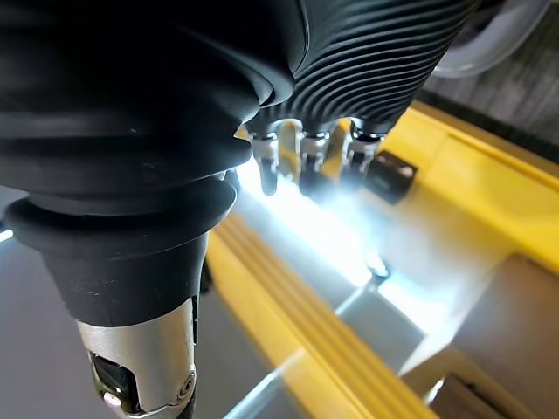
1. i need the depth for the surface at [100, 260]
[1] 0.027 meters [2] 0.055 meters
[2]
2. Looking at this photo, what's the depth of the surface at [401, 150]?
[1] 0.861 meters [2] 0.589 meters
[2]
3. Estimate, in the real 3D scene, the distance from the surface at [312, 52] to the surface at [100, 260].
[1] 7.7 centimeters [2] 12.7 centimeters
[1]
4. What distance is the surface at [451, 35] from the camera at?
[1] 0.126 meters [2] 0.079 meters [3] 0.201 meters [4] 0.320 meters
[2]
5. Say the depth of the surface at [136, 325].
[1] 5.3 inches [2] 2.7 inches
[2]
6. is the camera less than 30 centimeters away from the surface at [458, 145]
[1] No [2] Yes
[1]
